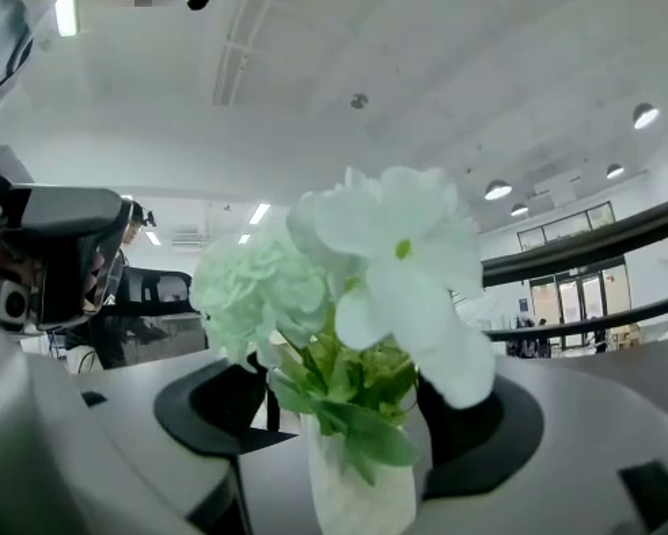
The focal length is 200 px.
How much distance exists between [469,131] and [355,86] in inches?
96.01

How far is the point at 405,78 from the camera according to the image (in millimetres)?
2058

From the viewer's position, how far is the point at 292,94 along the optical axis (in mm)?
2196

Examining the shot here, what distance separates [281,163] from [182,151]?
3.974 feet

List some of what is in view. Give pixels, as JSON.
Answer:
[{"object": "white vase", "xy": [361, 497]}]

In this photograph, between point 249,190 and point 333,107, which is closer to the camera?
point 249,190

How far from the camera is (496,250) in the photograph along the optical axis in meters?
6.121

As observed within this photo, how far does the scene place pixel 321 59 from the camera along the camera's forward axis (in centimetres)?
173.8

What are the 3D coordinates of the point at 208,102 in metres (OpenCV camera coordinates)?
(-1.609, -2.029, 1.858)

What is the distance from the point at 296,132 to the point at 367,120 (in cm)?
123.6

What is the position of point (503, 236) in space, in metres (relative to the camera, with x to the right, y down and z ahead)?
(5.933, -0.942, 5.911)

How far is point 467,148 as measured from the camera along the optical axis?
342.1 centimetres

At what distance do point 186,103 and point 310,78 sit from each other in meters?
1.601

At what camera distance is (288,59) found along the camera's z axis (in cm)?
167.3

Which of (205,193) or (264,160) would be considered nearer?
(205,193)

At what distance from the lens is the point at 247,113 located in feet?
7.032

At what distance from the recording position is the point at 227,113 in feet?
6.565
